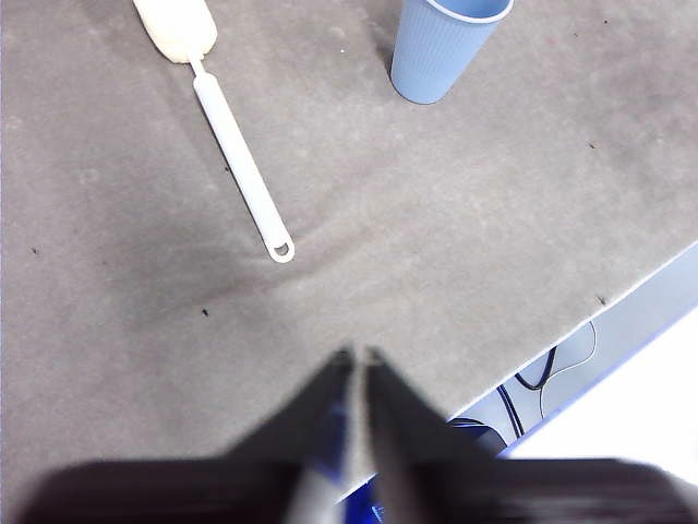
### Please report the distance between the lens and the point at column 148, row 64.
Roughly 42.8cm.

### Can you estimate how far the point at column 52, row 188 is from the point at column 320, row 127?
Somewhere around 21.3cm.

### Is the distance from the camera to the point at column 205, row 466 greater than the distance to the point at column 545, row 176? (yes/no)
no

